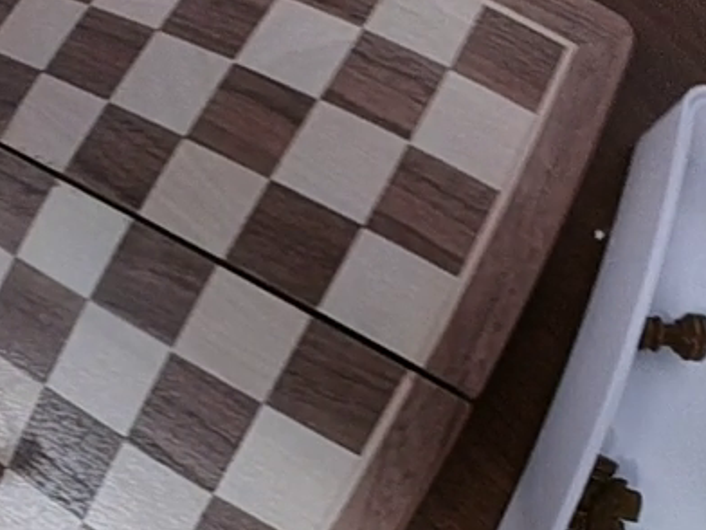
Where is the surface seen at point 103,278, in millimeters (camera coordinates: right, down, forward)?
(-74, 3, 171)

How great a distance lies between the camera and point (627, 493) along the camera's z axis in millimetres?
172

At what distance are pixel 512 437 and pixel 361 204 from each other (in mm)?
89

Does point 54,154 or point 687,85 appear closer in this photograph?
point 54,154

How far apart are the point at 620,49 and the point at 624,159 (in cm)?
4.0

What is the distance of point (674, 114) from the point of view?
175 millimetres

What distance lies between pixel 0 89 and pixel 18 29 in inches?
0.98

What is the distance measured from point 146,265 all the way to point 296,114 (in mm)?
64

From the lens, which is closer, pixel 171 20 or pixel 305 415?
pixel 305 415

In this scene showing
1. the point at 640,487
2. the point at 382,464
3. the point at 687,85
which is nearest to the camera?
the point at 382,464

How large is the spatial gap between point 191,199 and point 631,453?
6.46 inches

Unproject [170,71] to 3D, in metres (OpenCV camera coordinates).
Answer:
(-0.058, -0.064, 0.185)

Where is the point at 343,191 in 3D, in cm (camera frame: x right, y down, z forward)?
(-0.3, -2.1, 17.8)

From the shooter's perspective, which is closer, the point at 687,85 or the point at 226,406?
the point at 226,406

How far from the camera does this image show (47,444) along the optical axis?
0.162 meters

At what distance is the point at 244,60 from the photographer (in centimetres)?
18.6

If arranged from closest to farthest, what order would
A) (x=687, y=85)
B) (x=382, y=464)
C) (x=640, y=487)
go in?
1. (x=382, y=464)
2. (x=640, y=487)
3. (x=687, y=85)

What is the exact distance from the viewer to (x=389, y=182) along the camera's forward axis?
17.8 cm

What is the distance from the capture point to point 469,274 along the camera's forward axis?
0.569 ft

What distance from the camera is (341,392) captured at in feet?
0.545

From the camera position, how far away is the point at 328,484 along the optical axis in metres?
0.161

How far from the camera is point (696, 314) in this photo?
186 millimetres

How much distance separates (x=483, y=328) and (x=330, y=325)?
43 millimetres
